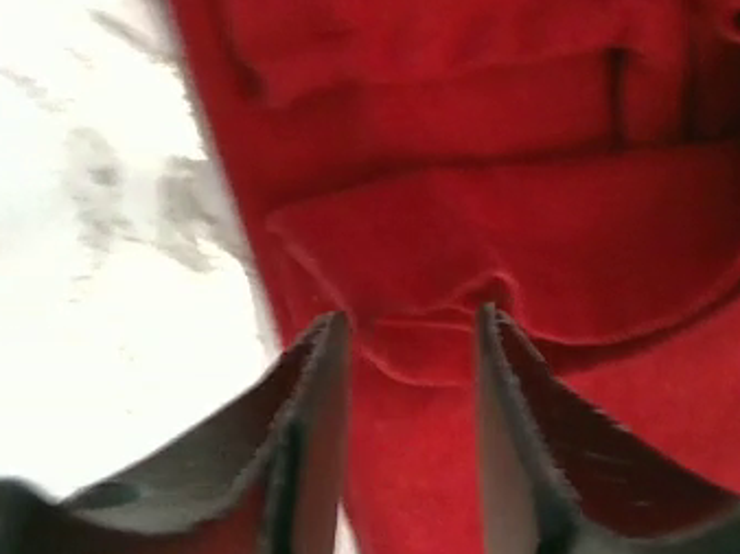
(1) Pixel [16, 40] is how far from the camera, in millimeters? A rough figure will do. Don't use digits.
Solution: One hundred fifty millimetres
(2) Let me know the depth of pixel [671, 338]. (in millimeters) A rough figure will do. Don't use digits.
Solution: Two hundred eighteen millimetres
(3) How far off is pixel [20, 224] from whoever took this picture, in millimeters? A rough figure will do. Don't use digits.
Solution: One hundred sixty millimetres
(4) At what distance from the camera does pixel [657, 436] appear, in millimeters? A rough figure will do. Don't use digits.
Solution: Two hundred forty-five millimetres
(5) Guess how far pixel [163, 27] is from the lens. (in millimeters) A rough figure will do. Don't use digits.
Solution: One hundred sixty-two millimetres
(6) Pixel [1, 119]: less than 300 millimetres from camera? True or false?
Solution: True
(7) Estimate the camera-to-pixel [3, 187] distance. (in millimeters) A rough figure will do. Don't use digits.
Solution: One hundred fifty-seven millimetres
